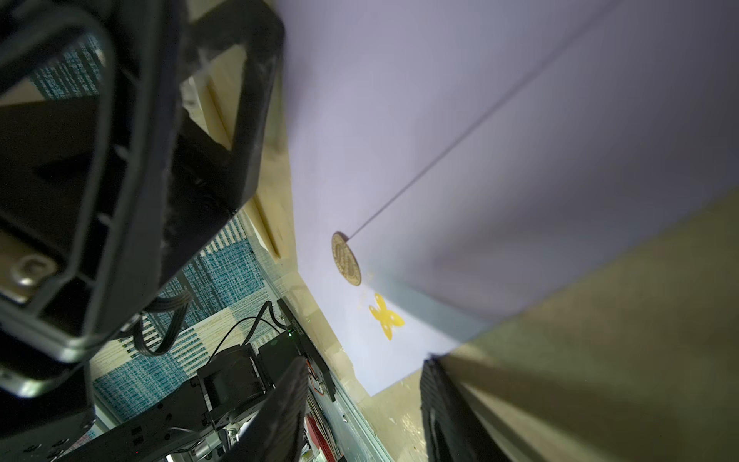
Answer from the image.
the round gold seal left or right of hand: Left
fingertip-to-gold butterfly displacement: 0.4 inches right / 0.1 inches up / 0.9 inches forward
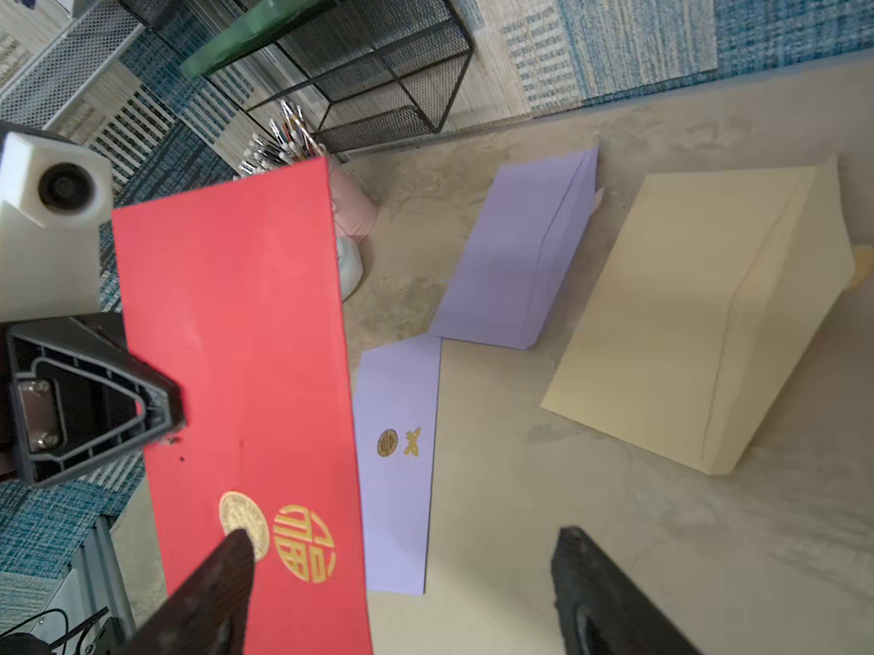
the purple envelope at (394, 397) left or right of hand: Left
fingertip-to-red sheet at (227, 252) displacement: 2.6 inches left / 1.6 inches up / 3.4 inches forward
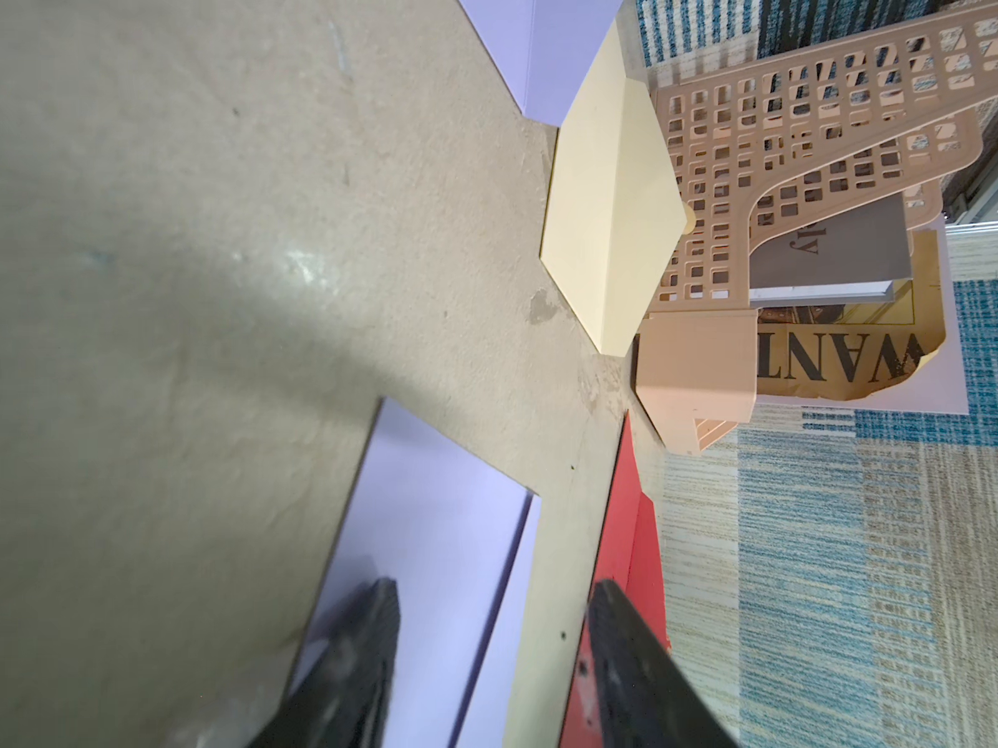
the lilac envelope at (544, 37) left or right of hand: Right
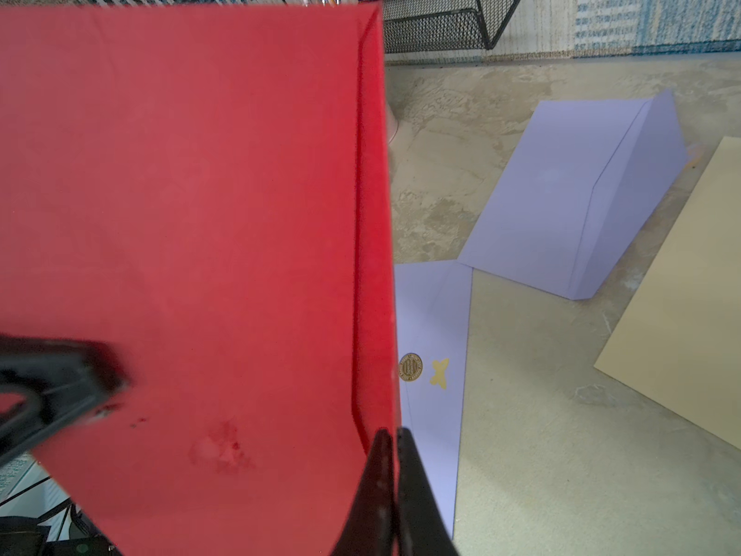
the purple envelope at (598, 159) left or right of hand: Right
